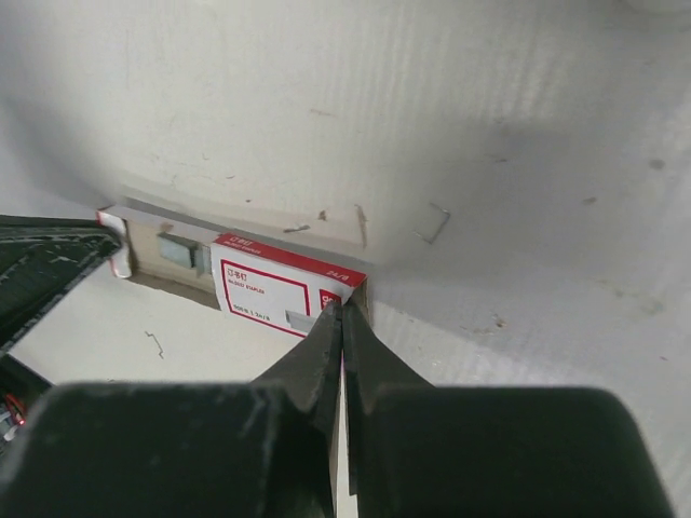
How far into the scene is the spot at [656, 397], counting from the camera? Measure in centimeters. 12.3
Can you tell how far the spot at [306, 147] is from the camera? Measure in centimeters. 14.8
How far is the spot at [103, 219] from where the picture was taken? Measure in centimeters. 20.7
